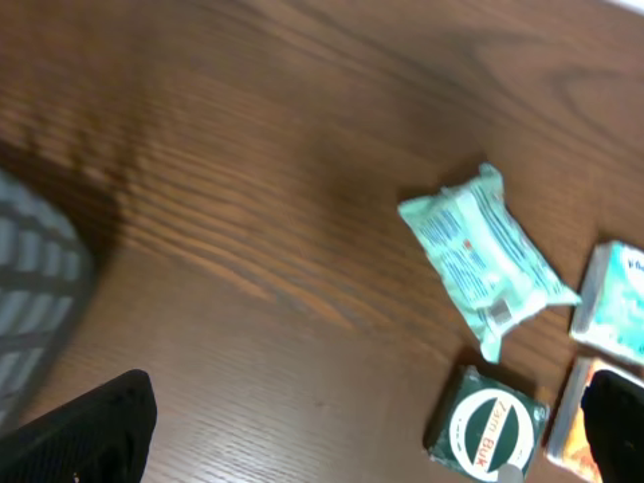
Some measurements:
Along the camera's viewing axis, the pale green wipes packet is 29.1 centimeters out.
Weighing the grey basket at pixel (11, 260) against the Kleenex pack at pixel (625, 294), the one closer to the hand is the grey basket.
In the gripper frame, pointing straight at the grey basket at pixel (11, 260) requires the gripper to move down.
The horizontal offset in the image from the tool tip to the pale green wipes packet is 9.2 centimeters right.
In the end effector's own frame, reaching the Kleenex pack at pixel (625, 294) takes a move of 18.2 centimeters right, 9.4 centimeters down and 18.6 centimeters forward.
